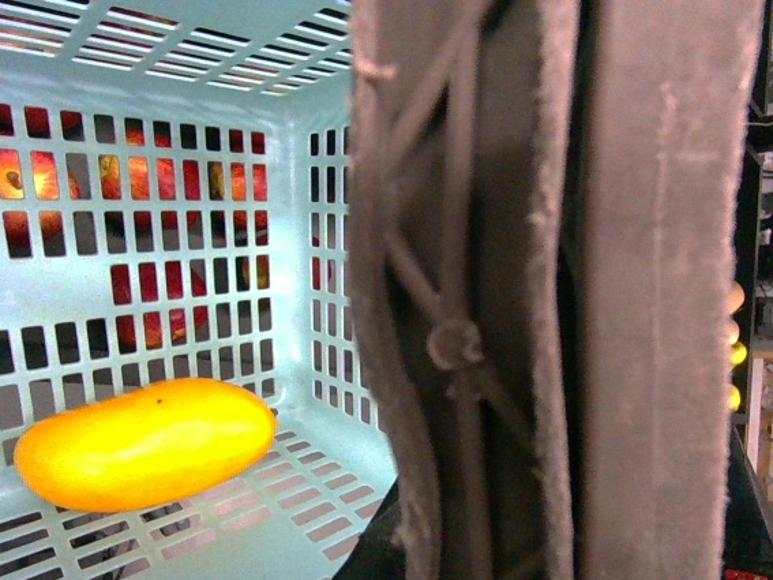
The width across the yellow-orange mango works out to 5.7 centimeters.
